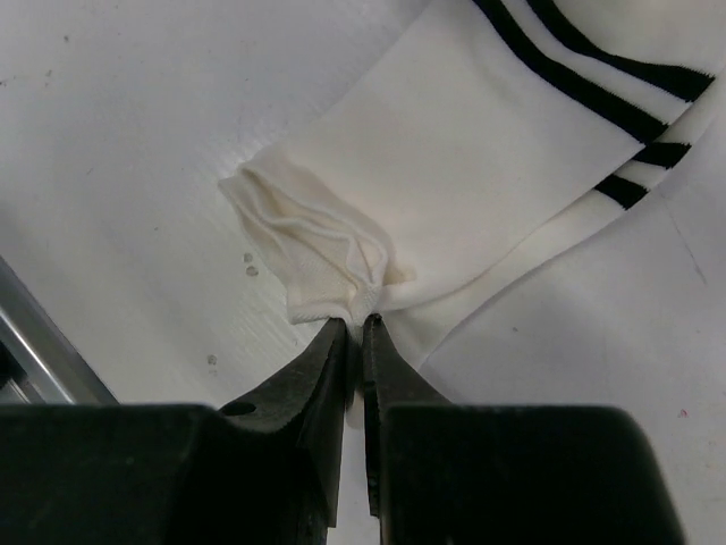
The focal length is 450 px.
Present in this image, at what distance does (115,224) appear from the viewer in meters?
0.18

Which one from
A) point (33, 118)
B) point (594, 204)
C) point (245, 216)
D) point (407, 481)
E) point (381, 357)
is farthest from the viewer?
point (33, 118)

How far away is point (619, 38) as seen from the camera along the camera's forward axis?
0.432 feet

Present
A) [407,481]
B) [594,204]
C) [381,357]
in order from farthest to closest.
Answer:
1. [594,204]
2. [381,357]
3. [407,481]

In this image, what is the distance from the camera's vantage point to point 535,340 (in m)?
0.14

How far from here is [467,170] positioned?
142 mm

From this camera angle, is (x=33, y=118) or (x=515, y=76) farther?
(x=33, y=118)

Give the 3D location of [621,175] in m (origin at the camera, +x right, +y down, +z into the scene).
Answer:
(0.074, -0.028, 0.132)

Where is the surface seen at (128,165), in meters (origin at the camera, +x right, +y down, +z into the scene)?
(-0.096, -0.041, 0.174)

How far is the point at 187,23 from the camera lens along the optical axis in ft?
0.54

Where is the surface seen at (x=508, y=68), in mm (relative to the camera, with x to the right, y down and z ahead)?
(42, -62, 137)

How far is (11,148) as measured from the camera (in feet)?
0.61

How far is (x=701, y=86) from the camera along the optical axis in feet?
0.41

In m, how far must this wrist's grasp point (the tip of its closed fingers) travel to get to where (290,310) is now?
0.02

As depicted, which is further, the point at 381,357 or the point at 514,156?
the point at 514,156

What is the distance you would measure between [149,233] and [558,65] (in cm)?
15.7

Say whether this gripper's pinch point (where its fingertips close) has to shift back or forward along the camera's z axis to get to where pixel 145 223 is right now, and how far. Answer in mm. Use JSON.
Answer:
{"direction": "forward", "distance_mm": 24}

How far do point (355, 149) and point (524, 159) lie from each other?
0.05 m

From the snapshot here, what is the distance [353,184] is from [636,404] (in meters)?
0.12

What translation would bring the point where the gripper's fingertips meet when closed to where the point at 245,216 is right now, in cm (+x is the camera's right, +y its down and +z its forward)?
(-4.0, -3.8, 0.9)

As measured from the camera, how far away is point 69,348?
0.614 ft

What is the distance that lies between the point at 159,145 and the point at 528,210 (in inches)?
5.40

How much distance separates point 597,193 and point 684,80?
0.128ft

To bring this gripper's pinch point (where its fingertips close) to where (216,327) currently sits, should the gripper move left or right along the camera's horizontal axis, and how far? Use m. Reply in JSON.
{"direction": "left", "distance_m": 0.054}

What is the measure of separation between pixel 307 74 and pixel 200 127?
4.6cm

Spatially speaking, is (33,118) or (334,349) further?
(33,118)

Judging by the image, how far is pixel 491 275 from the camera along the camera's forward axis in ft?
0.47
